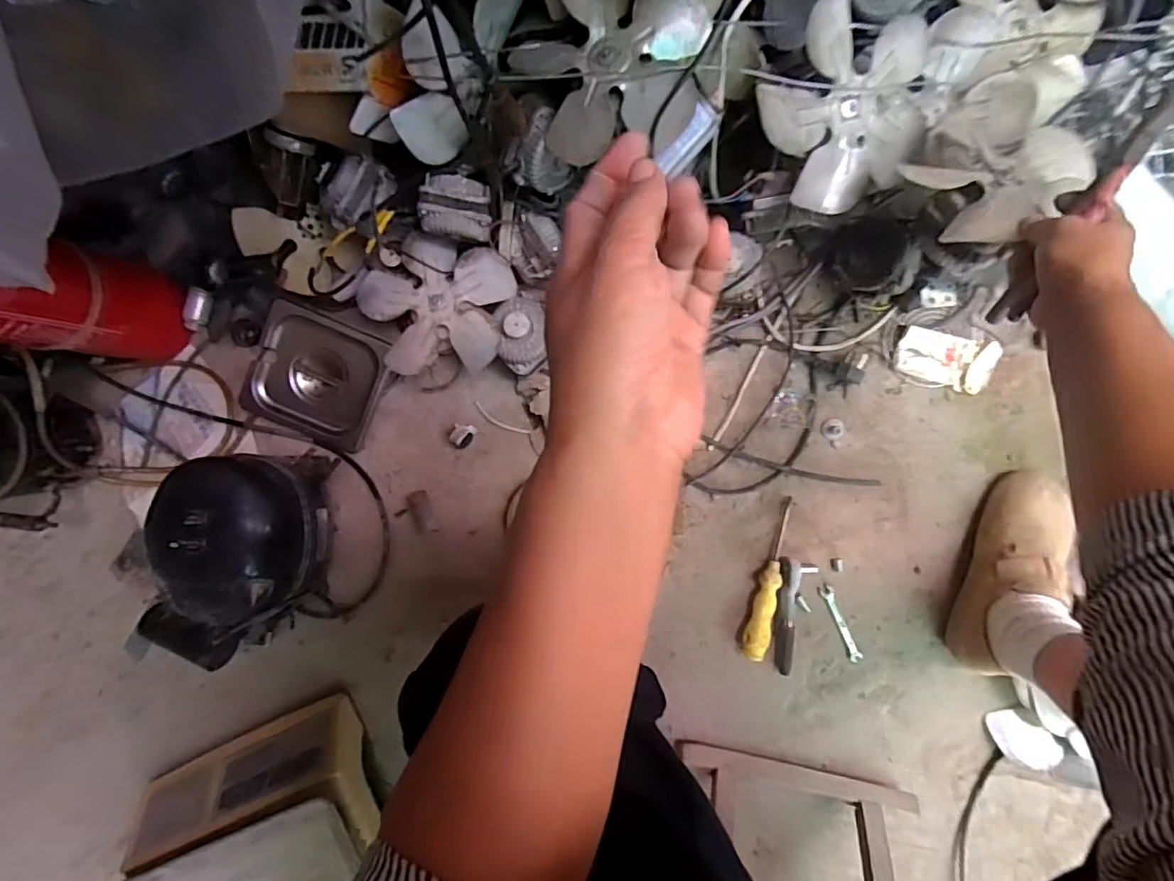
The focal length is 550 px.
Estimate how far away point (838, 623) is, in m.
0.689
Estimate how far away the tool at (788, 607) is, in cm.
68.6
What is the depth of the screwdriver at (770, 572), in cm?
68.6
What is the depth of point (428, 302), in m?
0.637
